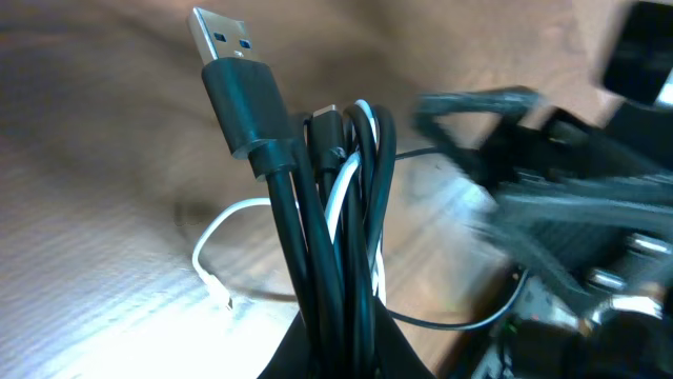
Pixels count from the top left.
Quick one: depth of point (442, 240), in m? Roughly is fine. 0.35 metres
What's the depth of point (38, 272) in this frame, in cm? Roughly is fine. 17 centimetres
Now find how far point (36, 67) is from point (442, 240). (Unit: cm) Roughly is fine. 34 centimetres
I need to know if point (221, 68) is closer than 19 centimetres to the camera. yes
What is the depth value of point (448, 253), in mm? 358 millimetres
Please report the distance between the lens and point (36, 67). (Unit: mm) 172 millimetres
